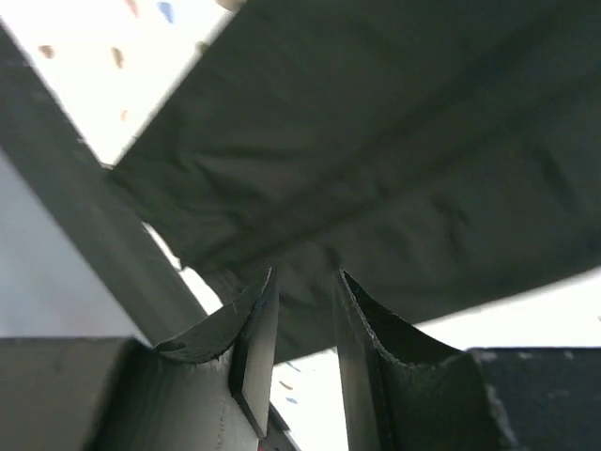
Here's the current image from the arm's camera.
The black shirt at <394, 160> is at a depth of 0.212 meters.
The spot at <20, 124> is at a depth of 0.318 meters.
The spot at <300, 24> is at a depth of 0.194 meters.
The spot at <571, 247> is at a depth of 0.200 meters.
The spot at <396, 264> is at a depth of 0.248 meters.
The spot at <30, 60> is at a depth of 0.280 meters.
